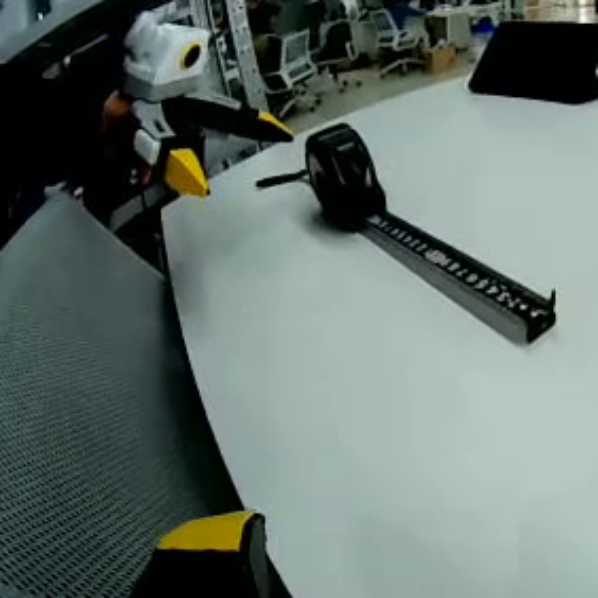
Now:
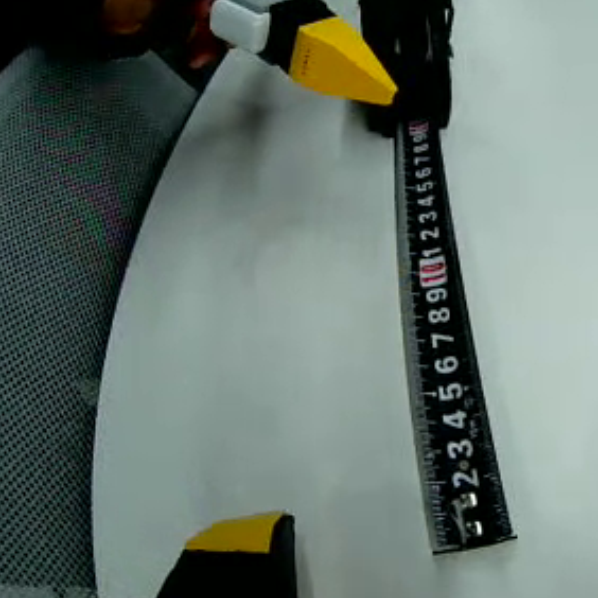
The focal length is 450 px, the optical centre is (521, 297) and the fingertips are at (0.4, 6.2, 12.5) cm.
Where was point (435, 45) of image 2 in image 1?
[341, 171]
